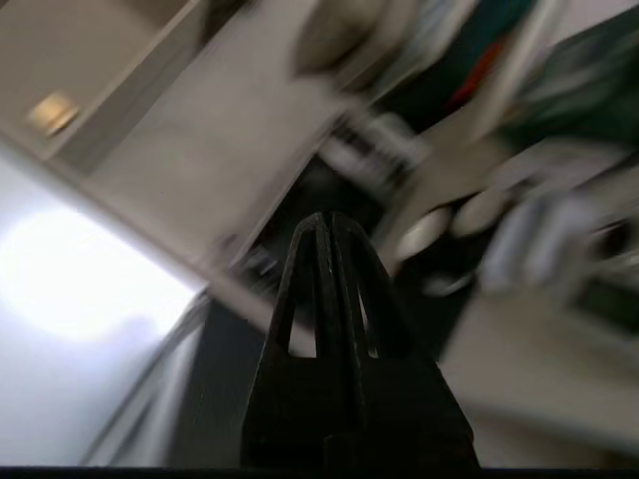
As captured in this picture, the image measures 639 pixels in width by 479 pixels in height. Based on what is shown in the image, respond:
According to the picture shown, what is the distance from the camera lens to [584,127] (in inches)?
24.26

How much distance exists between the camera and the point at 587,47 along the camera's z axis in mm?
669

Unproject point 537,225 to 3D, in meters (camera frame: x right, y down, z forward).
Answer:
(0.298, -0.020, 0.619)

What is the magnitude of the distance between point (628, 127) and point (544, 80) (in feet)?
0.63

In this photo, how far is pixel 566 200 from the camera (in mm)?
588

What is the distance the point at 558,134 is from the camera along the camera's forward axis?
2.155 ft

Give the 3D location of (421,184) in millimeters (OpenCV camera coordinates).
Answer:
(256, -141, 1127)

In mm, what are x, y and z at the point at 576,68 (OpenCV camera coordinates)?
(375, -251, 660)

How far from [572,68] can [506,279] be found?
1.087 ft

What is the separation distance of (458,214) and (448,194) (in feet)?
0.82

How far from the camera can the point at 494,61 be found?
1181 millimetres

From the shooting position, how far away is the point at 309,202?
99.8cm

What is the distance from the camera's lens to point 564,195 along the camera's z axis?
0.59 m

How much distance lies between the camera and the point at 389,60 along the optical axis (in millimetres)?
1235

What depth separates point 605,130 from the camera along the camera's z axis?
0.59m

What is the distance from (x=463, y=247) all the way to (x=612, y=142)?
0.24 m

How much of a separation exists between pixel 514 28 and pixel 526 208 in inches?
31.78
